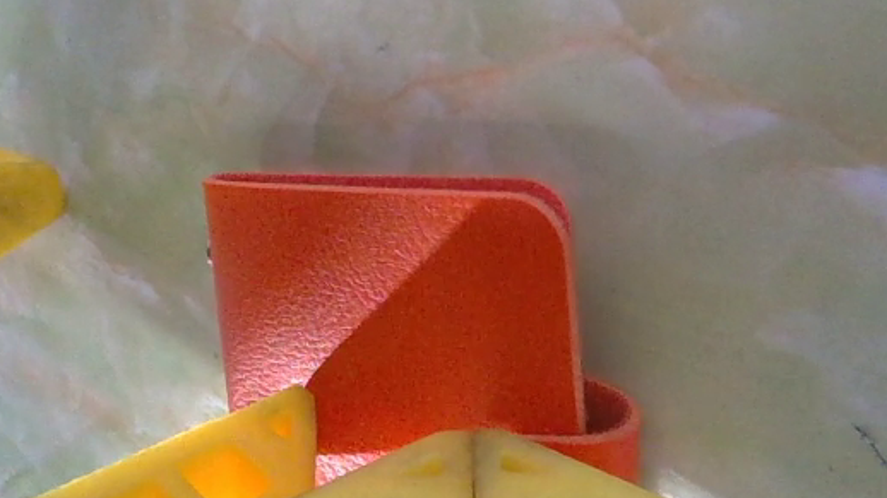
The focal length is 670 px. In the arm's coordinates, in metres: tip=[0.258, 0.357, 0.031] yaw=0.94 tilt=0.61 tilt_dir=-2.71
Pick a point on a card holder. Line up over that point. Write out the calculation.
Card holder: pixel (396, 296)
Where the gripper would land: (531, 410)
Gap right in the image ≈ -0.016 m
Gap up in the image ≈ 0.020 m
Image right, in the arm's axes = (cos(yaw), sin(yaw)) = (cos(0.94), sin(0.94)) = (0.590, 0.808)
Image up, in the arm's axes = (-sin(yaw), cos(yaw)) = (-0.808, 0.590)
Move = gap right · image right + gap up · image up = -0.016 · (0.590, 0.808) + 0.020 · (-0.808, 0.590) = (-0.026, -0.001) m
Goal = tip + move = (0.258, 0.357) + (-0.026, -0.001) = (0.232, 0.356) m
Distance to move = √((-0.026)² + (-0.001)²) = 0.026 m
Already lined up (within 0.02 m)? 0.026 ≥ 0.02, so no
